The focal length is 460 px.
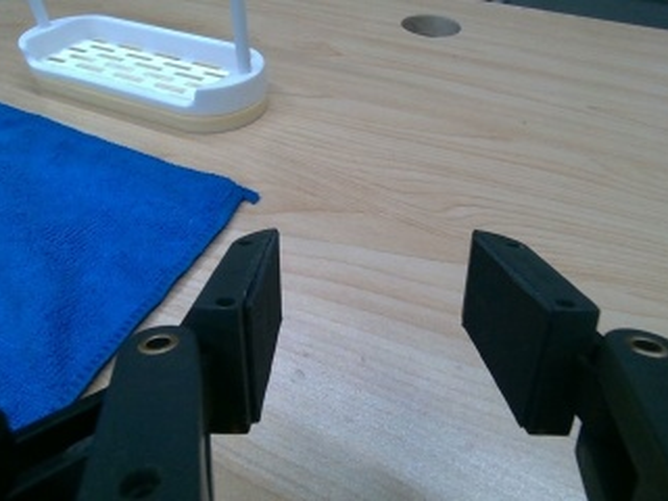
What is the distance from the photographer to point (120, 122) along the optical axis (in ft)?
0.862

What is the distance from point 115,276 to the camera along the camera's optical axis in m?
0.179

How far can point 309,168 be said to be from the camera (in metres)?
0.236

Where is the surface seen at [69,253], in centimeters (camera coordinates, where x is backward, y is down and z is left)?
(-18.5, 0.1, 10.8)

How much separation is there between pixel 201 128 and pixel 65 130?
7.3 centimetres

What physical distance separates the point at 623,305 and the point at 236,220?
16.6 centimetres

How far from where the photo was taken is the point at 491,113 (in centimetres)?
28.0

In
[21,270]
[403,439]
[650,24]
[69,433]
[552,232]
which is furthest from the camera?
[650,24]

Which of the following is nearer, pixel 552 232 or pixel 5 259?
pixel 5 259

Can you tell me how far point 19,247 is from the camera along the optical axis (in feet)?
0.609

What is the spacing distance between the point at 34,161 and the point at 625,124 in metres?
0.334

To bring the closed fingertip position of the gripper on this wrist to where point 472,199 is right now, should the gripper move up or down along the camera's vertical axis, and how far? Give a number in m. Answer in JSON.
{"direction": "up", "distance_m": 0.031}

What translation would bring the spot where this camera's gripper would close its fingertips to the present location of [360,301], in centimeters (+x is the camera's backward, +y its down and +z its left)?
(-6.6, 1.4, -0.1)

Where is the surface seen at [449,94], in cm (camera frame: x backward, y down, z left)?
(-29.4, -10.1, -7.6)

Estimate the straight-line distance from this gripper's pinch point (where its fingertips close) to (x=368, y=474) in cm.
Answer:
6.4

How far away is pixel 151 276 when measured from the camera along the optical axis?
18.0 cm

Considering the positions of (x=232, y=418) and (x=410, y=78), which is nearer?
(x=232, y=418)

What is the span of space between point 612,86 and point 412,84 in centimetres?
13.9

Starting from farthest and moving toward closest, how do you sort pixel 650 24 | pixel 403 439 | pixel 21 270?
1. pixel 650 24
2. pixel 21 270
3. pixel 403 439

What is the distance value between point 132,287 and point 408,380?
0.110m

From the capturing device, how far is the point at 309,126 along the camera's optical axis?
264 mm

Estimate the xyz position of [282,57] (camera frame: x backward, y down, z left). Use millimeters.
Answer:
(-329, -140, 37)

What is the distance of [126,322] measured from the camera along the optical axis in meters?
0.164

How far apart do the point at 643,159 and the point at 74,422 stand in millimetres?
289

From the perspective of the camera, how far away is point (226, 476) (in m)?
0.133

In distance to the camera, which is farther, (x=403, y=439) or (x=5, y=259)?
(x=5, y=259)

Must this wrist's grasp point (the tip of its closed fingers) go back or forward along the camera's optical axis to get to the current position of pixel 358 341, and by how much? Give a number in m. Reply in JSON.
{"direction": "forward", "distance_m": 0.053}
